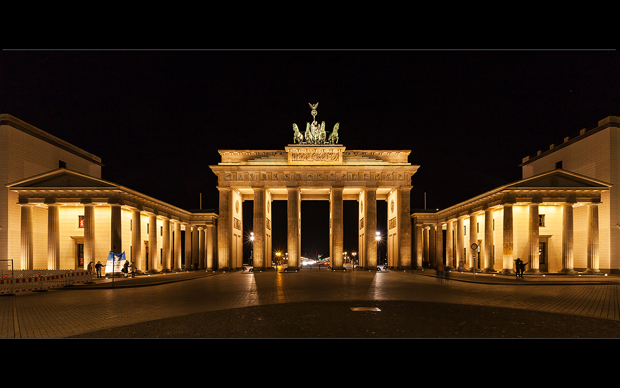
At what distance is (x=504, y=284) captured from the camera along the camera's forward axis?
83.6ft

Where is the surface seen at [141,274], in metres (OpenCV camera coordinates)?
(-17.57, 8.42, 38.69)

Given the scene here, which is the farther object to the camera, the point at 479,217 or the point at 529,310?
the point at 479,217

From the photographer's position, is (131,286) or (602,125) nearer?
(131,286)

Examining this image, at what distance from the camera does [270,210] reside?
56.6 m

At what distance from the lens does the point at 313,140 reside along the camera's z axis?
165 ft

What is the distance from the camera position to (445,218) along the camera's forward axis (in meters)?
53.9

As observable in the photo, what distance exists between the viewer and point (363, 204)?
52188 mm

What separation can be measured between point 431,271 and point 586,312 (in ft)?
100

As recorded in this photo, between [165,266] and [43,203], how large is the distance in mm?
16178

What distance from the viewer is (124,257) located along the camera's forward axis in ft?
113

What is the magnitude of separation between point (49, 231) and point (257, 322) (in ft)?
107

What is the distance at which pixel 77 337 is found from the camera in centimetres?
952

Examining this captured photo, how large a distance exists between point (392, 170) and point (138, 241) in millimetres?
32209

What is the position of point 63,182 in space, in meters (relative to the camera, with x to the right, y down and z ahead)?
(-22.60, -1.02, 34.03)

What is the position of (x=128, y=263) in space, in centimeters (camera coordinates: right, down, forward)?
(-1702, 651, 3481)

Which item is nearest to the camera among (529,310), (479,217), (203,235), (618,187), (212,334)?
(212,334)

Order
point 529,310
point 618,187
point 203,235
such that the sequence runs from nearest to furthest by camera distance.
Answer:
point 529,310, point 618,187, point 203,235

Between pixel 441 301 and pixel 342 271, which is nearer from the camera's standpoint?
pixel 441 301

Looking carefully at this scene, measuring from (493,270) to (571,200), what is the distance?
398 inches

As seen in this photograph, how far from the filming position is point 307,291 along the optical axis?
20.7m

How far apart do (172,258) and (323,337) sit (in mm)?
49884

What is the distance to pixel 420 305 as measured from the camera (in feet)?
48.4
